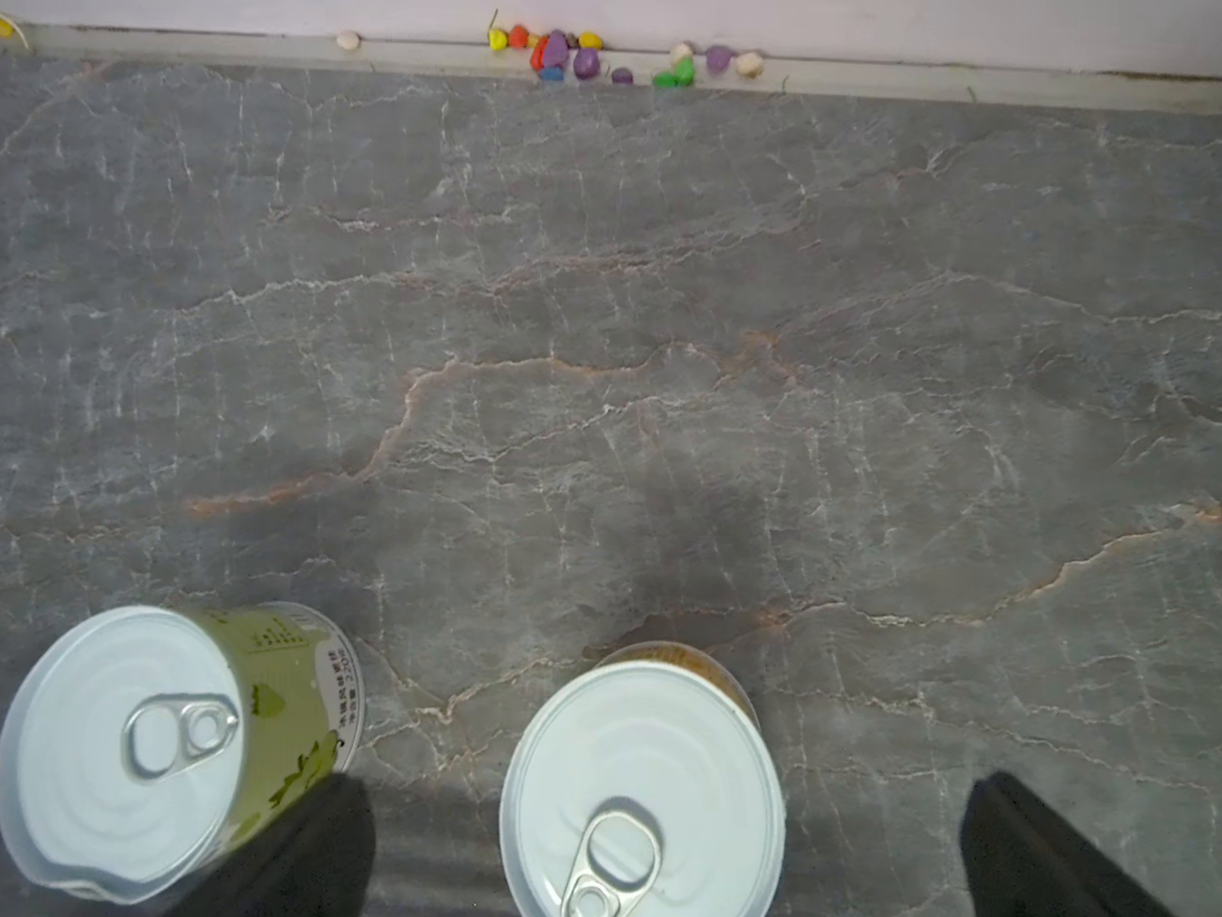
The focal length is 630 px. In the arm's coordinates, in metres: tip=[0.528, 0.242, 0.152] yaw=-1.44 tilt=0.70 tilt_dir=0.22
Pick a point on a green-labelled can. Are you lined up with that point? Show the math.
Green-labelled can: pixel (131, 745)
Where the gripper would land if it went straight down: (685, 728)
Offset right in the image ≈ -0.156 m
Offset up in the image ≈ -0.007 m
Image right, in the arm's axes = (cos(yaw), sin(yaw)) = (cos(-1.44), sin(-1.44)) = (0.130, -0.991)
Image up, in the arm's axes = (-sin(yaw), cos(yaw)) = (0.991, 0.130)
Move = offset right × image right + offset up × image up = -0.156 × (0.130, -0.991) + (-0.007) × (0.991, 0.130) = (-0.027, 0.154) m
New position = tip + move = (0.528, 0.242) + (-0.027, 0.154) = (0.501, 0.396) m
Length of the move = √((-0.027)² + 0.154²) = 0.156 m
Lined up (within 0.02 m)? 0.156 ≥ 0.02, so no
